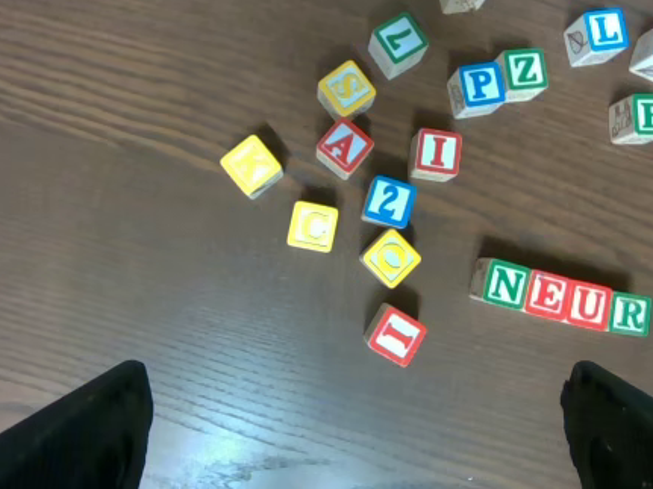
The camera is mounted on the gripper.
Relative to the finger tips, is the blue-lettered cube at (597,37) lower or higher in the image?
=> The blue-lettered cube at (597,37) is higher in the image.
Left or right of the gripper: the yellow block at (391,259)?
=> Right, I think.
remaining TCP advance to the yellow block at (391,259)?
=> Close to 21.3 centimetres.
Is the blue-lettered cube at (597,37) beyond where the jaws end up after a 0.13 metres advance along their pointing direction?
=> yes
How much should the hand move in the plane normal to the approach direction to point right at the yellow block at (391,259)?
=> The sideways and vertical offset from the gripper's axis to the yellow block at (391,259) is 2.6 centimetres right and 9.8 centimetres down.
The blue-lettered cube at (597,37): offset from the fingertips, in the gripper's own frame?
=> The hand-frame displacement from the fingertips to the blue-lettered cube at (597,37) is 17.8 centimetres right, 3.3 centimetres up and 30.7 centimetres forward.
